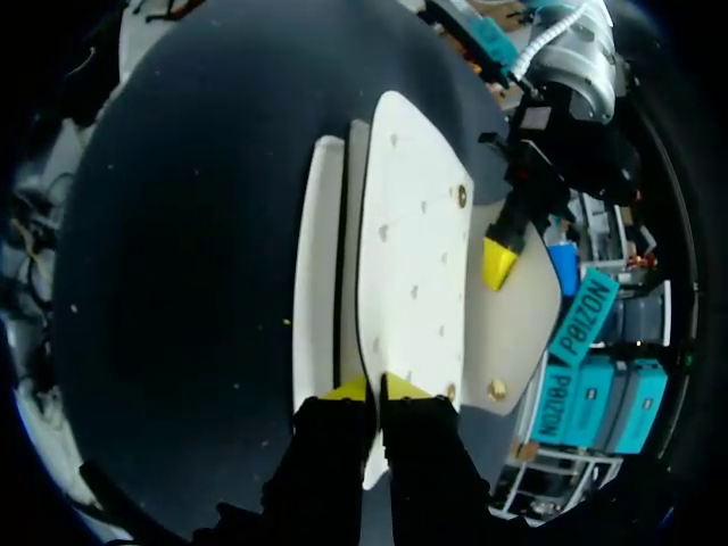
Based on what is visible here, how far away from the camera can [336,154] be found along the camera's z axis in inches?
5.59

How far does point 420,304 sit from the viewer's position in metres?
0.137

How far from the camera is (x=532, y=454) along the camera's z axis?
67.8 cm

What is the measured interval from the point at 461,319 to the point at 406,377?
0.267 feet

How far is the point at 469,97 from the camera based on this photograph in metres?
0.333

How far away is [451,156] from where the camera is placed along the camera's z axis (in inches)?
6.14

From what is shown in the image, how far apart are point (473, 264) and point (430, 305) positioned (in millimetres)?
76

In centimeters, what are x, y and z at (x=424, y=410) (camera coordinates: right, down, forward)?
(1.7, 4.4, 7.5)

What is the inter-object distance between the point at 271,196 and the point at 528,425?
1.082 m

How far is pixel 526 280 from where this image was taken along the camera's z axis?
15.7 centimetres

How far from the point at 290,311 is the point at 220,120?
12.3cm

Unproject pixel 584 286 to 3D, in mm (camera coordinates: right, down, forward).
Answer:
(726, 11, 611)

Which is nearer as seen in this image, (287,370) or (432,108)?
(287,370)

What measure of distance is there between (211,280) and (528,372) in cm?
20.7

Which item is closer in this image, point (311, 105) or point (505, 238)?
point (311, 105)

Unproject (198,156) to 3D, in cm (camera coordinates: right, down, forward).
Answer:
(-9.4, -6.7, 8.9)

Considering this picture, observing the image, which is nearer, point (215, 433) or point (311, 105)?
point (215, 433)

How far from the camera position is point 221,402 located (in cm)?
9.5

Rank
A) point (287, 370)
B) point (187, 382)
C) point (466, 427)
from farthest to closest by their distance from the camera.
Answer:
point (466, 427)
point (287, 370)
point (187, 382)

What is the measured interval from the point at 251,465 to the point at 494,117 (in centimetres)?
69.1

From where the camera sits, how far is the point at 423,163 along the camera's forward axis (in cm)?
12.9

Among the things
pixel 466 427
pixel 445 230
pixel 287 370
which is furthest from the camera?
pixel 466 427

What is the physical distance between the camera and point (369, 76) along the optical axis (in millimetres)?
169
